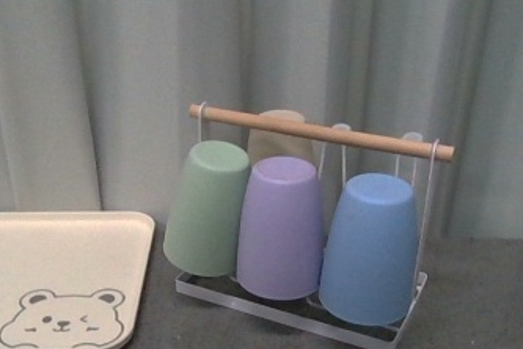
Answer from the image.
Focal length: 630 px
What is the maximum extent of the pale green cup (cm)? Just the number. -> 12.1
